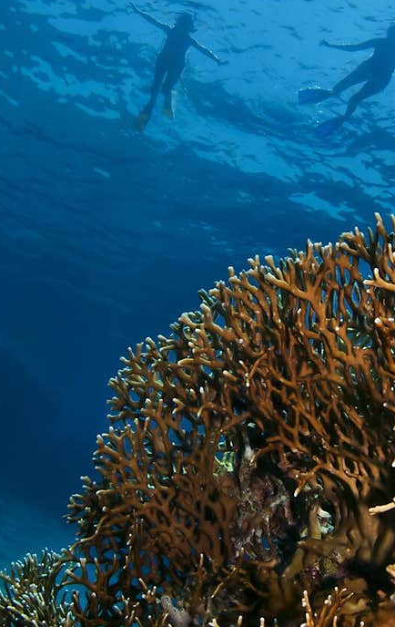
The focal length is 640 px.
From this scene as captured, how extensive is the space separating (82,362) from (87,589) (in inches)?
1390

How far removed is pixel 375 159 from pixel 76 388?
26.3 meters

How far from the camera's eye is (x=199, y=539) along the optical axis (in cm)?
444

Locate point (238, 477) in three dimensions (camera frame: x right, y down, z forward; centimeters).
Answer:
(31, 114, 461)

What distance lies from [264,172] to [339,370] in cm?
2149

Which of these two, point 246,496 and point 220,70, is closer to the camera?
point 246,496

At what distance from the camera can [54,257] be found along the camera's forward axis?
3365 centimetres

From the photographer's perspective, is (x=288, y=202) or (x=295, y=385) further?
(x=288, y=202)

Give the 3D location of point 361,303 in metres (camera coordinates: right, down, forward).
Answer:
(1.13, -0.08, 4.29)

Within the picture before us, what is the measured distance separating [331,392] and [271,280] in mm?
856

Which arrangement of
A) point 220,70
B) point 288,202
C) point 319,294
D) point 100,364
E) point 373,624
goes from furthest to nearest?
point 100,364, point 288,202, point 220,70, point 319,294, point 373,624

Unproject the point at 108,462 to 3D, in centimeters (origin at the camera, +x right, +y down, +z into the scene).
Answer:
(-59, 100, 459)

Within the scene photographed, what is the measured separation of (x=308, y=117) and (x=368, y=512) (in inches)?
804

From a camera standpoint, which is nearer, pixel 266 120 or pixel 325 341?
pixel 325 341

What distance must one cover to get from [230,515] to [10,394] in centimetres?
3925

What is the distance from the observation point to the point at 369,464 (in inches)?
155

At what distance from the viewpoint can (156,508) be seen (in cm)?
445

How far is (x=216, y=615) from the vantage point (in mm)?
4393

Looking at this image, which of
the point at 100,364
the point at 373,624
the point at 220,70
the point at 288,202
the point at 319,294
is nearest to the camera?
the point at 373,624

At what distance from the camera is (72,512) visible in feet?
16.6

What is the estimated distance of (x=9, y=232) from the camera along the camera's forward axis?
109 feet

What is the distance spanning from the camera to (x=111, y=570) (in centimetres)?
464

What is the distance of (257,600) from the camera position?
4.29 metres
